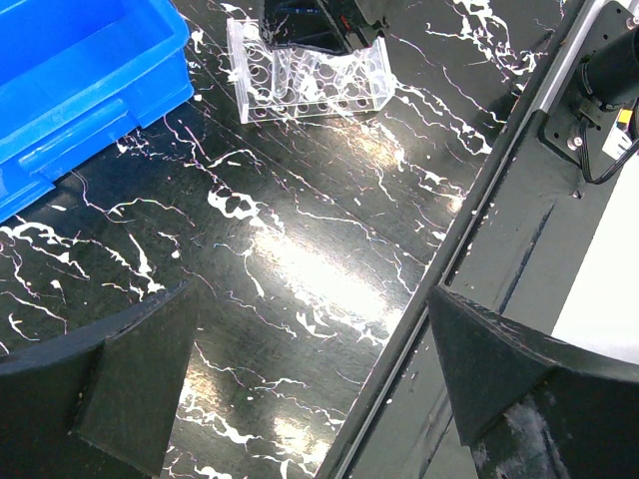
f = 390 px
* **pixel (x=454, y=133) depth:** 0.386m.
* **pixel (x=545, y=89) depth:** 0.412m.
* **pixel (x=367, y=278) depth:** 0.351m.
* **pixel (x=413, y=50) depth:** 0.384m.
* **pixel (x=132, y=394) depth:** 0.093m.
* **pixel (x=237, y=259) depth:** 0.328m.
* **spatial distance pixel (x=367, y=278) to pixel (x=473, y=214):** 0.128m.
